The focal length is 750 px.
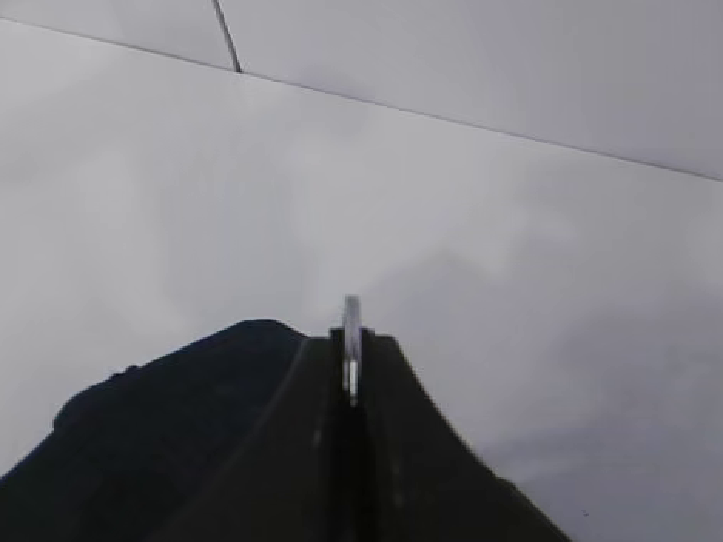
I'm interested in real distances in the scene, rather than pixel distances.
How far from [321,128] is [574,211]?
0.178 metres

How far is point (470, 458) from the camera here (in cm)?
8.4

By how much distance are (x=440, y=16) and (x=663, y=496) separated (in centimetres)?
26.8

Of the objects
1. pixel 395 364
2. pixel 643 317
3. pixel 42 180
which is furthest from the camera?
pixel 42 180

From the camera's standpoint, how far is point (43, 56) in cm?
62.5

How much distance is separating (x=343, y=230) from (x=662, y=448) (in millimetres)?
203

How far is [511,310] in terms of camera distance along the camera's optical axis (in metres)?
0.389

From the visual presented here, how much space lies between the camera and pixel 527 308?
1.272 ft

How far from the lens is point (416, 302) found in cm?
40.2

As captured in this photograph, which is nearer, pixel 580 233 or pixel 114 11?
pixel 580 233

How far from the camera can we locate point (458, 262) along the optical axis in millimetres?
413

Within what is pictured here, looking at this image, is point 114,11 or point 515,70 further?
point 114,11

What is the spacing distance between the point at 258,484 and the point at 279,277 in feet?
1.154

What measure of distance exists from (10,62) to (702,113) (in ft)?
1.761

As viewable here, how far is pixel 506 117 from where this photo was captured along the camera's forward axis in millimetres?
456

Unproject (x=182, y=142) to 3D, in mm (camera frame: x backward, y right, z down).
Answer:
(-519, -124, -89)

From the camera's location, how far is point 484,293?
398 mm

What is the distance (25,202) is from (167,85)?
13.5 cm

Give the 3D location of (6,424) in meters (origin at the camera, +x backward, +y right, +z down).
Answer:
(-0.396, -0.183, 0.079)

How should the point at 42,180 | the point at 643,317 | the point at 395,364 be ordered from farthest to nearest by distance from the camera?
the point at 42,180 > the point at 643,317 > the point at 395,364

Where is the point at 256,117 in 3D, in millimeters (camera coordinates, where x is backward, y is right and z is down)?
(-521, -73, -107)

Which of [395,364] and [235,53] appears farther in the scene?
[235,53]

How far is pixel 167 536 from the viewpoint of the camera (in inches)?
2.75
